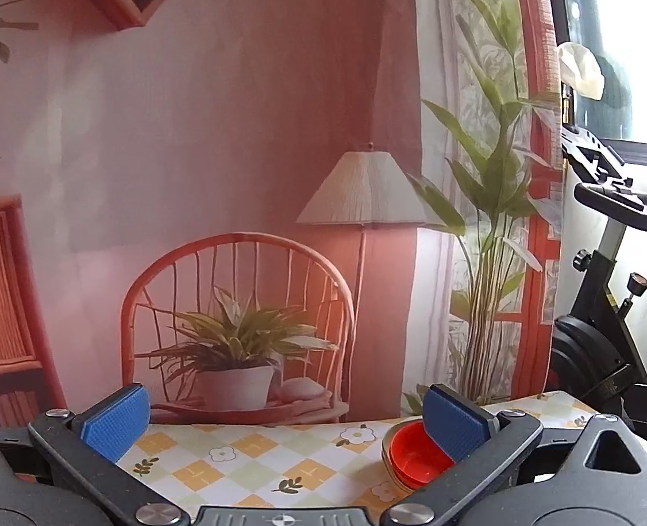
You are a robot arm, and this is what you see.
Question: Point (396, 180) or point (139, 54), which one's closer? Use a full sentence.
Answer: Between point (396, 180) and point (139, 54), the nearer to the camera turns out to be point (139, 54).

Question: If you stretched a string from point (309, 50) straight to point (396, 180), how long would it be? Use a full sentence.
Answer: The segment joining point (309, 50) and point (396, 180) has a length of 10.4 inches.

Question: is point (309, 50) behind point (393, 356) depth-wise
Yes or no?
Answer: no

Question: From where the camera stands, is point (226, 38) or point (467, 19) closer? Use a full sentence.
Answer: Looking at point (226, 38) and point (467, 19), the camera sits closer to point (226, 38).

